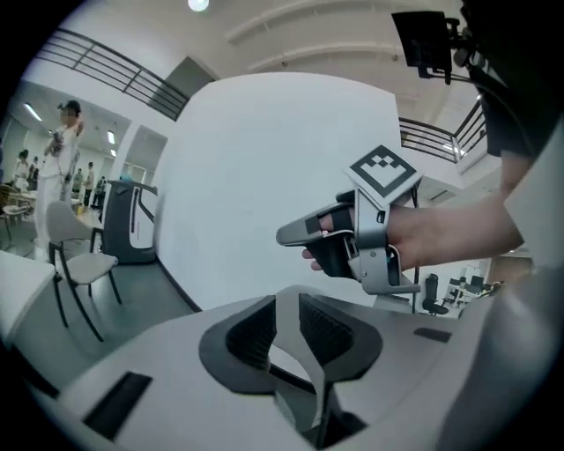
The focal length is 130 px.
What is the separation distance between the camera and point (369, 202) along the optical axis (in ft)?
0.355

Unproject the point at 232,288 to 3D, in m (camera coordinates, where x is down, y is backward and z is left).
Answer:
(0.417, -0.817, 0.341)

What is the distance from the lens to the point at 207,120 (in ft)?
4.327

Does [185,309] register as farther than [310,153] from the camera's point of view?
Yes

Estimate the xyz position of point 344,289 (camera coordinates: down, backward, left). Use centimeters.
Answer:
(29.2, -55.2, -28.6)

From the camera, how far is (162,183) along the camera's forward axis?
166.1cm

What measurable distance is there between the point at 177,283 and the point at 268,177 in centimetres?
146.5

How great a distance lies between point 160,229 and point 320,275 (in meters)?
2.095

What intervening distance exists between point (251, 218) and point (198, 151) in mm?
1192

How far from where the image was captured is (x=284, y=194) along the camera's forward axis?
28.94 inches

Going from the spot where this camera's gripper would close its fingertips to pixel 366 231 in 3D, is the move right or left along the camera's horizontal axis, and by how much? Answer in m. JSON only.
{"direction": "right", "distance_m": 0.067}

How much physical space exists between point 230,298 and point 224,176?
0.916 m

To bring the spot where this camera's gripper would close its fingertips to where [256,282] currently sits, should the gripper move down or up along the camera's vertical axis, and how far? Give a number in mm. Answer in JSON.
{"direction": "down", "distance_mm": 275}

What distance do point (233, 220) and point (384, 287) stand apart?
0.886 metres

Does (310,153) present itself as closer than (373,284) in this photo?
No

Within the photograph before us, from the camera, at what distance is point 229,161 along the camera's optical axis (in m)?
0.975

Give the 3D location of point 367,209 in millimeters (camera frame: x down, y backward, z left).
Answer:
(-16, -108, -78)

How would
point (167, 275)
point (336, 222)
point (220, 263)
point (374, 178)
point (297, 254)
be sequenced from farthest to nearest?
point (167, 275) > point (220, 263) > point (297, 254) > point (336, 222) > point (374, 178)

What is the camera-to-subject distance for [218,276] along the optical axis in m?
0.880

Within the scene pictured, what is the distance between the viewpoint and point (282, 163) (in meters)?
0.766

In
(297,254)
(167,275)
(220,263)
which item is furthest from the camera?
(167,275)

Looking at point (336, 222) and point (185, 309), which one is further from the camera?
point (185, 309)

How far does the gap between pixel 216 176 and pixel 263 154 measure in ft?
1.542

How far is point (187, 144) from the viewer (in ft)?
4.758

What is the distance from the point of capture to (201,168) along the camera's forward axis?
115.5 centimetres

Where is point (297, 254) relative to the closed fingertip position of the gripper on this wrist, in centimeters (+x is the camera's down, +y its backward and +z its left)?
(8.4, -54.6, -6.6)

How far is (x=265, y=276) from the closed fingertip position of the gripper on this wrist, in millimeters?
659
